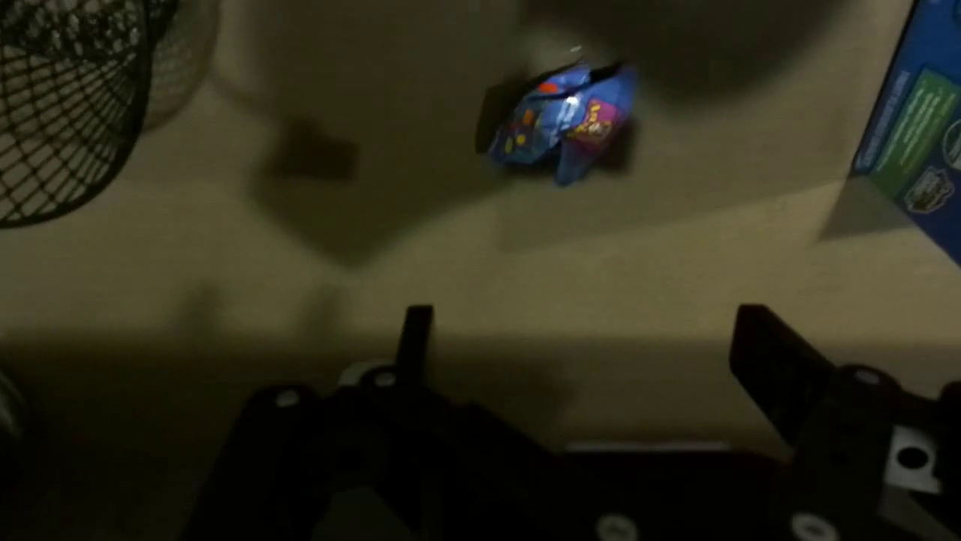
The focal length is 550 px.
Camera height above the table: 0.272 meters.
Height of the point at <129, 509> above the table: 0.020 meters.
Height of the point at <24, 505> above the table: 0.026 meters.
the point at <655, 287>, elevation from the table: 0.000 meters.
